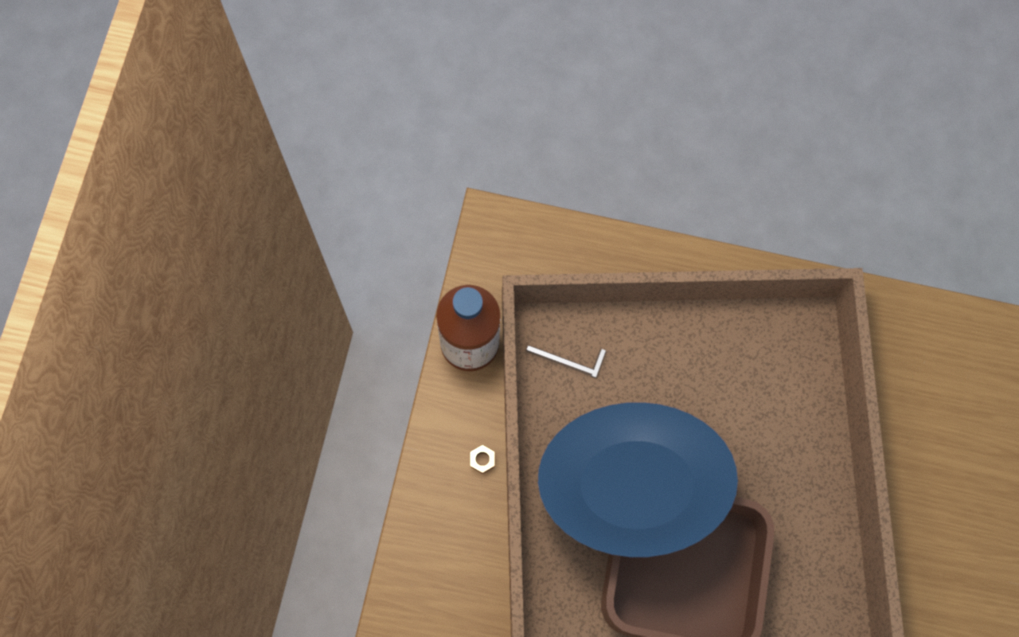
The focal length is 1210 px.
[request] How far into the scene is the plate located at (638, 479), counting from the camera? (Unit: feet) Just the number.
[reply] 4.2
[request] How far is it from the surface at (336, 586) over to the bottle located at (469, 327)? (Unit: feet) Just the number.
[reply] 3.5
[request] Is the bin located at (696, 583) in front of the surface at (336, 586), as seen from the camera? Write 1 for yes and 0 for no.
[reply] 1
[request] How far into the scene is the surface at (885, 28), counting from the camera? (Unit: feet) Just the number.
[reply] 8.2
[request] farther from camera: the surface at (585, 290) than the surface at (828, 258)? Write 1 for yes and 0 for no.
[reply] 0
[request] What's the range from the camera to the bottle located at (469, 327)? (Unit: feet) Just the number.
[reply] 4.1
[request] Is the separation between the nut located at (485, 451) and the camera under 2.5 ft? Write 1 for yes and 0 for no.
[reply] 0
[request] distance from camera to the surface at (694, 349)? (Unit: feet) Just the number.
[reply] 4.6
